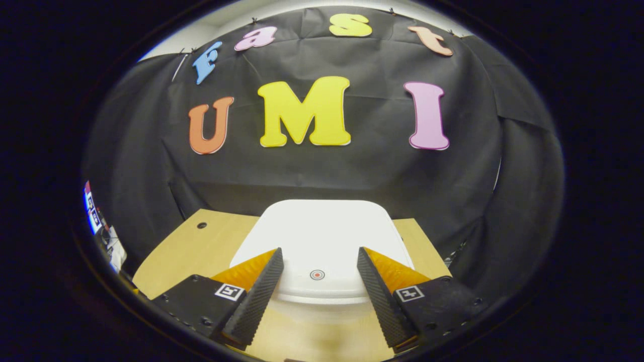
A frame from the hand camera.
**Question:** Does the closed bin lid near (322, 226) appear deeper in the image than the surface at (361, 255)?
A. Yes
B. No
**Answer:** A

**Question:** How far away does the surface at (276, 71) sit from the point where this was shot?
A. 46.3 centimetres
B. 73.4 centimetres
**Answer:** A

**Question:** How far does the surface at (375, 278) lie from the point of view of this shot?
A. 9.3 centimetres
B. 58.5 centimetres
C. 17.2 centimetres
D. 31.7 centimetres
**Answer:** A

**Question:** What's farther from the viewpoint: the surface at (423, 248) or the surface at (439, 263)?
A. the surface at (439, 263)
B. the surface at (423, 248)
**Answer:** B

